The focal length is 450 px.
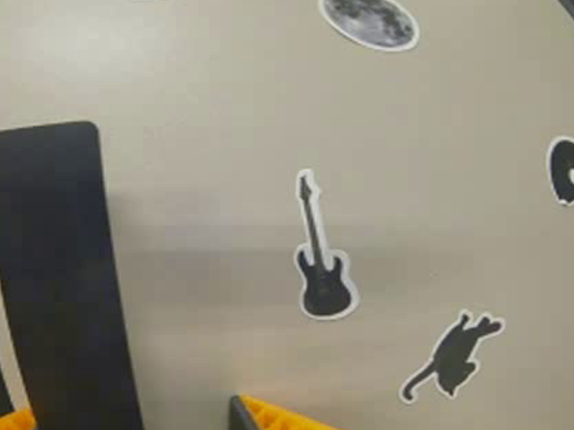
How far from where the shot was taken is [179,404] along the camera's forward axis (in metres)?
0.135

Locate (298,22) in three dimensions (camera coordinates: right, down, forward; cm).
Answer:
(1.0, -8.0, 15.6)

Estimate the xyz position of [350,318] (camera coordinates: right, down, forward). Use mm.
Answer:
(24, 40, 158)

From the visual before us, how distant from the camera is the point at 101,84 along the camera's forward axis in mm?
129

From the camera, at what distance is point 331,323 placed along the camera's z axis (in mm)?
155

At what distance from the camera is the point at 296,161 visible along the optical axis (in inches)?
6.01

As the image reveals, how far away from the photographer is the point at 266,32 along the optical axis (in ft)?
0.498

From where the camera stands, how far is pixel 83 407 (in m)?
0.104

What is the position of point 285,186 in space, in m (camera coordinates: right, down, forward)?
(0.000, -0.011, 0.151)

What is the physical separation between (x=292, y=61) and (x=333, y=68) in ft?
0.051

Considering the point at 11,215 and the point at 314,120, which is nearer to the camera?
the point at 11,215

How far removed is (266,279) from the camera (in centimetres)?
14.9

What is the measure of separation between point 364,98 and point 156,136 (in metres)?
0.077

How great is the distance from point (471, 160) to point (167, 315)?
0.138m

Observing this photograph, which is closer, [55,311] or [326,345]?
[55,311]

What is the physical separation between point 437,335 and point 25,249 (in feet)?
0.497

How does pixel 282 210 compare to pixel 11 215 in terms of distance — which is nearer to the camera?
pixel 11 215

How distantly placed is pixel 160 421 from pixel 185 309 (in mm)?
44

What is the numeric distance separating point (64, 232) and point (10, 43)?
0.084 metres

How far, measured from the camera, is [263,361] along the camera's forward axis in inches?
5.80

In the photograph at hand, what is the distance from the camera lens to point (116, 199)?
0.126 metres
